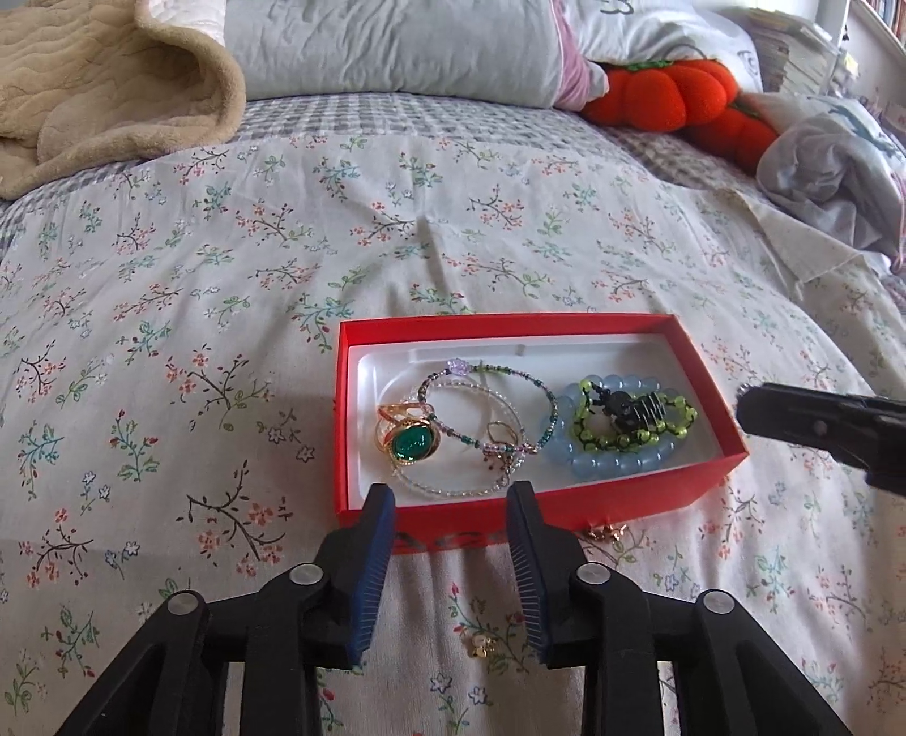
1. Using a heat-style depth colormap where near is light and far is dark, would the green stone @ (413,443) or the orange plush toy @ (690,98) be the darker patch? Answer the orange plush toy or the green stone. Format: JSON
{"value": "the orange plush toy"}
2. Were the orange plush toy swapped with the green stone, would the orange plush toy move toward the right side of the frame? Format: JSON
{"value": "no"}
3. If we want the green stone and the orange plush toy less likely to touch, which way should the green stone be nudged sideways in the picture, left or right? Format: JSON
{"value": "left"}
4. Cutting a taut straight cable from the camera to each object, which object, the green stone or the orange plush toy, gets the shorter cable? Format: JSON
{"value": "the green stone"}
